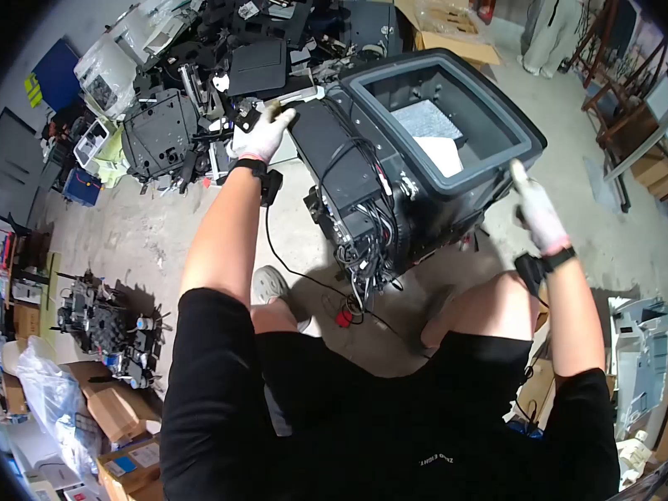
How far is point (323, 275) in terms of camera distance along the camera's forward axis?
3.193 feet

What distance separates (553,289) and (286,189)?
102.9cm

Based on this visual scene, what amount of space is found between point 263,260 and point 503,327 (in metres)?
0.91

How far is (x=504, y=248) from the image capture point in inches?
34.91

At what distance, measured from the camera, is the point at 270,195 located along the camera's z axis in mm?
454

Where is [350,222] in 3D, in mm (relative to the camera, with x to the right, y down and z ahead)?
(29, -49, 444)

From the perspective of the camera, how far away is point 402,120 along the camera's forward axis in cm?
63.2

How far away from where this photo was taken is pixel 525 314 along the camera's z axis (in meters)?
0.39

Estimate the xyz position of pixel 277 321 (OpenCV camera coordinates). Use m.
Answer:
(-0.116, 0.143, 0.499)

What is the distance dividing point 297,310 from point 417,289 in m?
0.48

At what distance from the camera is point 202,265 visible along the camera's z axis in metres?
0.29

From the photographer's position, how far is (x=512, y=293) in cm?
40.7

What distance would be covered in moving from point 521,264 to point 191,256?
1.573ft

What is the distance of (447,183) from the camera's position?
1.318 ft

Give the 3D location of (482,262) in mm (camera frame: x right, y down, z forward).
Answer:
(590, 40, 897)

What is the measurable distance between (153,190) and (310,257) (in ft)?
3.88

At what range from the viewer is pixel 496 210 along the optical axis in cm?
91.2
